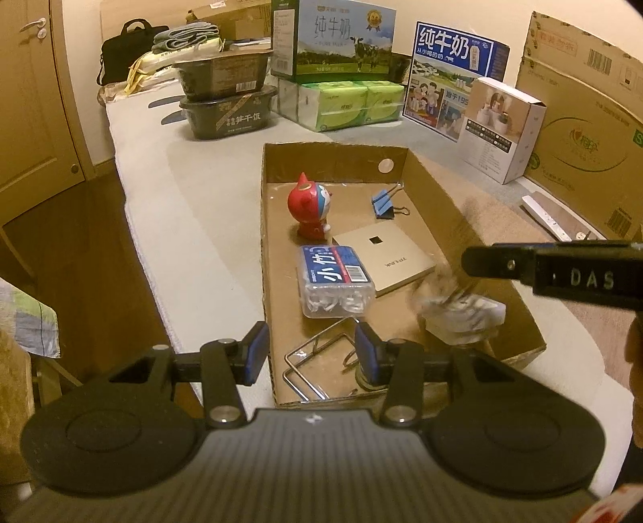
more remote of the surface at (508,32) and the surface at (340,102):
the surface at (508,32)
measured depth of the surface at (366,73):
61.7 cm
viewer distance to the surface at (529,239):
38.2 cm
